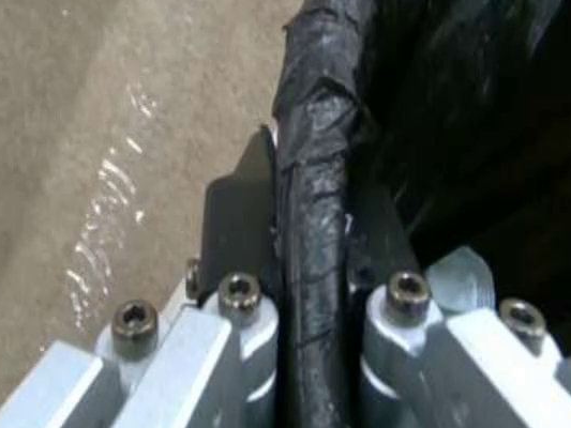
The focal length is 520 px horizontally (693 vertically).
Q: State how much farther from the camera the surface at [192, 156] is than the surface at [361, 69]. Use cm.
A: 40.2
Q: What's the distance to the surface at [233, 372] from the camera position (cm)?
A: 8.2
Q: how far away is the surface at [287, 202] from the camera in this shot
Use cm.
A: 10.2
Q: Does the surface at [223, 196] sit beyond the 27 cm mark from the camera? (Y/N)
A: N.
